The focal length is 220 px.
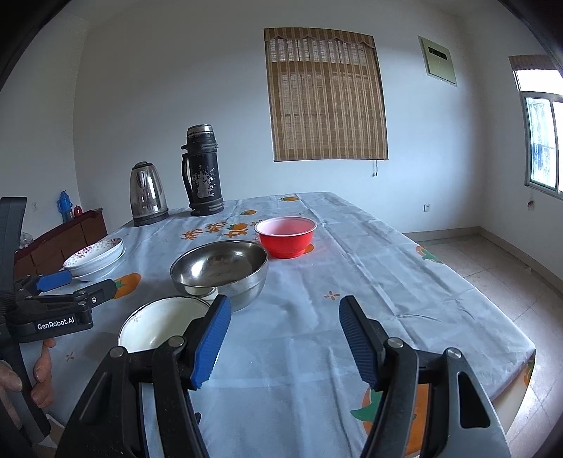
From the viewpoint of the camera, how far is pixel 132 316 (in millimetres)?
181

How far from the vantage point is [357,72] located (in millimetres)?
1622

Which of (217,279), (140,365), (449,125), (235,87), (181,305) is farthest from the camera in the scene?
(449,125)

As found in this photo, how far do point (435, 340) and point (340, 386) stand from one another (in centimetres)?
12.1

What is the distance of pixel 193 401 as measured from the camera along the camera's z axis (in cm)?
14.1

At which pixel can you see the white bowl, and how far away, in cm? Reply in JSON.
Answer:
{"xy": [158, 328], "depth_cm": 20.6}

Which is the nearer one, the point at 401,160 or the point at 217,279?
the point at 217,279

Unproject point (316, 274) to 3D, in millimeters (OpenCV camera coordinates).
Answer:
(51, 50, 333)

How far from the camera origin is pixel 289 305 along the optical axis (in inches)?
10.62

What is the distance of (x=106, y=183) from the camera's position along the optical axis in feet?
5.990

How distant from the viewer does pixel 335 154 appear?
77.01 inches

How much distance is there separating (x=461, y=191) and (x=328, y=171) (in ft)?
6.320

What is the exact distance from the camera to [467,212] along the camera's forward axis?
2206 mm

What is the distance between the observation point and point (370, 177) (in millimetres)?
2035

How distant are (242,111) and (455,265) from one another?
260.3cm

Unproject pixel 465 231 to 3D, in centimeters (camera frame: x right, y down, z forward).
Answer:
(263.7, -16.2, 230.7)

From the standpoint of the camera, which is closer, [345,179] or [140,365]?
[140,365]

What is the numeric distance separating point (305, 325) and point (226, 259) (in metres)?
0.144
